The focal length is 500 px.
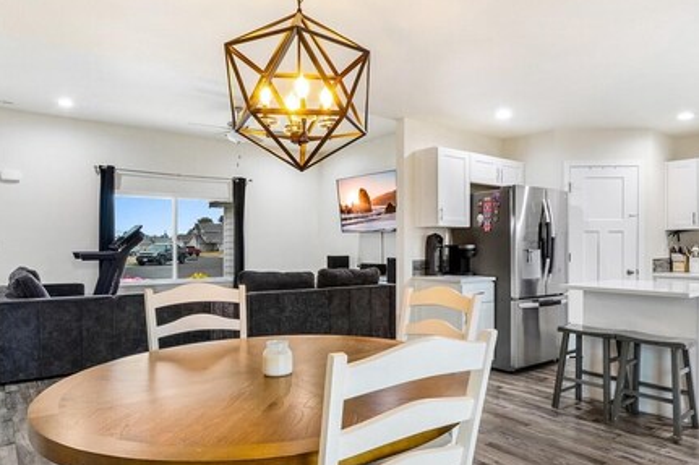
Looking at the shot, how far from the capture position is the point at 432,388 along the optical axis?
141 cm

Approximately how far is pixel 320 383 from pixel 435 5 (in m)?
2.18

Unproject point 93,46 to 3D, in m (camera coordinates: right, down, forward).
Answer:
(-1.62, -1.19, 3.53)

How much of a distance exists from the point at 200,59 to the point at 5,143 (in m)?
4.34

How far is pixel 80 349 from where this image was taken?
4.51m

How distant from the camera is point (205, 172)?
8.00 m

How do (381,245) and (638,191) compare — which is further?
(381,245)

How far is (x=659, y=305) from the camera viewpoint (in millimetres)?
3140

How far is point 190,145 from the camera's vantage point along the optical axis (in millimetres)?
7900

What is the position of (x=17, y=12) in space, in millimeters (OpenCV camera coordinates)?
(-1827, -1219, 3132)

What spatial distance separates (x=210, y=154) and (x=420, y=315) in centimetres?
459

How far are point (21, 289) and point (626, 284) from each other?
4787 millimetres

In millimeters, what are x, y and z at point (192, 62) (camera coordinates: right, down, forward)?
(-1087, -1194, 3801)

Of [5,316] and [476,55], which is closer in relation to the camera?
[476,55]

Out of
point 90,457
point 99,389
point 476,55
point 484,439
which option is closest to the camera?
point 90,457

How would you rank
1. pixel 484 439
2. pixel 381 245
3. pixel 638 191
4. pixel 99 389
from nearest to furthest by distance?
1. pixel 99 389
2. pixel 484 439
3. pixel 638 191
4. pixel 381 245

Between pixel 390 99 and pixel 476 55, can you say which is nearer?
pixel 476 55

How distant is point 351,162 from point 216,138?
204 cm

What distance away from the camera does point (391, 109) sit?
4.88 meters

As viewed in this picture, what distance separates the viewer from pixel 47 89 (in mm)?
5773

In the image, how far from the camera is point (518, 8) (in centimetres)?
276

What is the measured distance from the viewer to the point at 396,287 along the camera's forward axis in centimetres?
539

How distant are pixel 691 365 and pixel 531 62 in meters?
2.32
